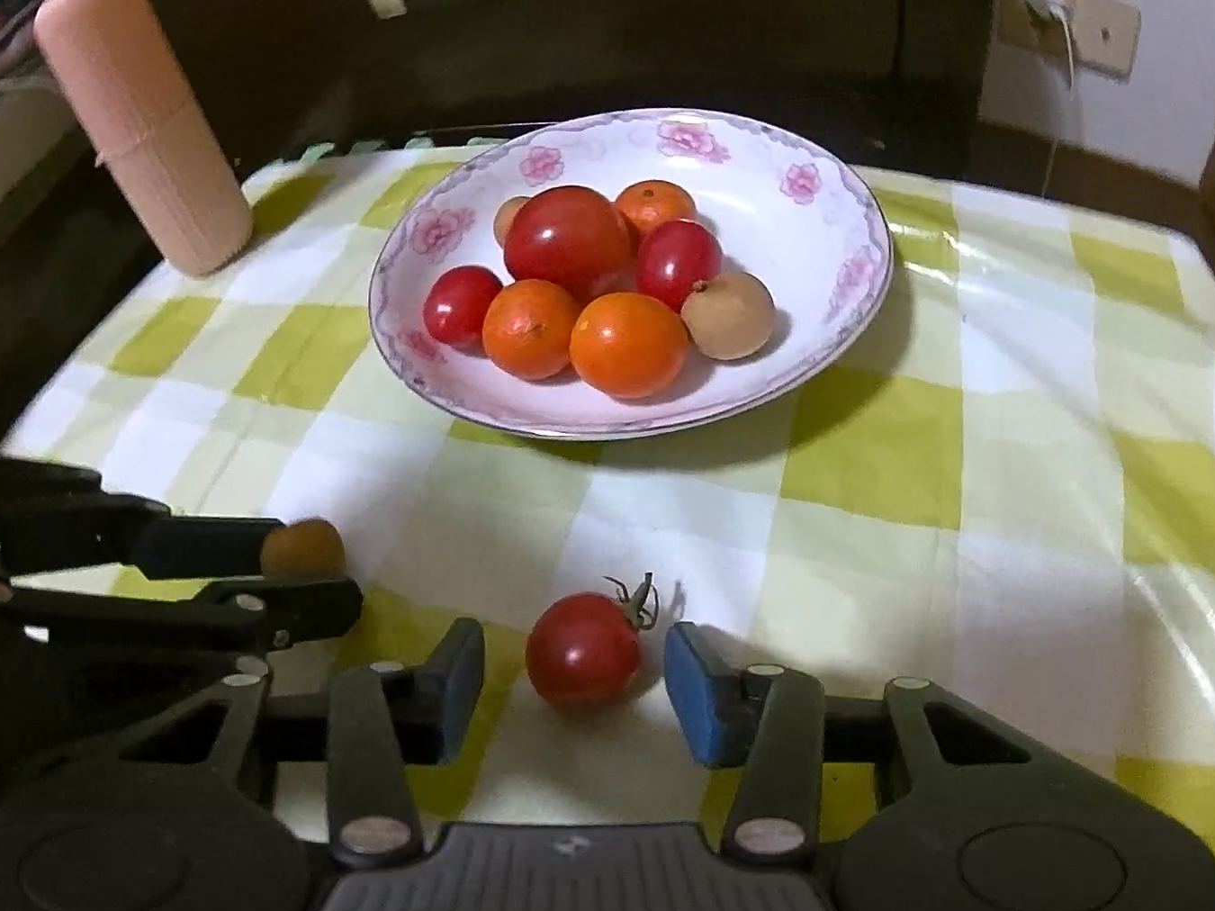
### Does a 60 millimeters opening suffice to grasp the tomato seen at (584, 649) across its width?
yes

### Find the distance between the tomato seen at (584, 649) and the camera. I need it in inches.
The camera is 5.8 inches from the tomato seen at (584, 649).

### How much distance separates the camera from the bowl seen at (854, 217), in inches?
Approximately 8.2 inches.

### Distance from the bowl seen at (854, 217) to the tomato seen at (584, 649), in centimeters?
17.2 centimeters

